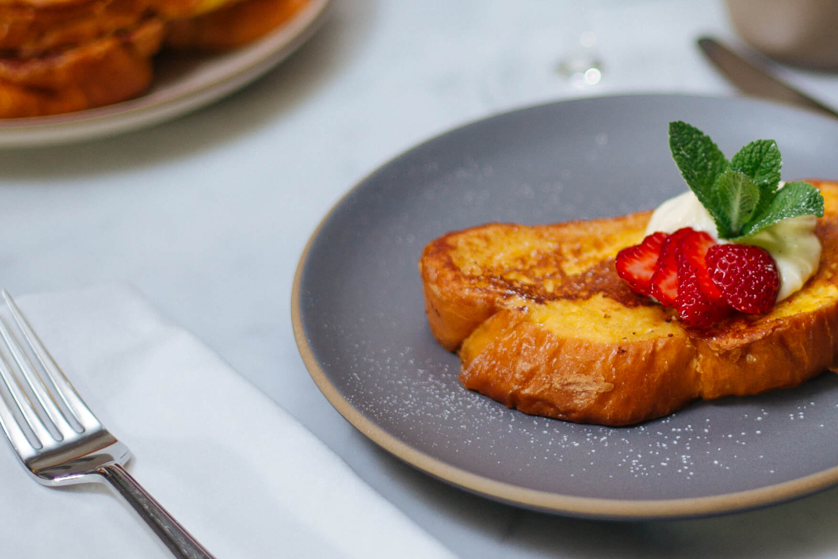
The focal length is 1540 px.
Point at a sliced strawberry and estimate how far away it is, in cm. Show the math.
Pixel: (687, 279)
Edges: (676, 231), (697, 326)
Size in the image = √((697 − 676)² + (326 − 231)²) = 97 px
Physical size ≈ 2.9 cm
Distance = focal length × physical size / size in the image = 1540 × 2.9 / 97 = 46.0 cm
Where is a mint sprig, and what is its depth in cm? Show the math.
Pixel: (739, 182)
Edges: (669, 139), (821, 216)
Size in the image = √((821 − 669)² + (216 − 139)²) = 170 px
Physical size ≈ 5.2 cm
Distance = focal length × physical size / size in the image = 1540 × 5.2 / 170 = 47.1 cm
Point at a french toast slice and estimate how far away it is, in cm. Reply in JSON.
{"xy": [623, 336], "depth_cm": 45.6}
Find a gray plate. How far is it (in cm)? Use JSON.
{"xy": [698, 438], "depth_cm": 44.4}
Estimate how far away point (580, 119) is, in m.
0.577
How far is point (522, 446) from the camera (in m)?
0.443
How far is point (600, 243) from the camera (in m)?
0.509
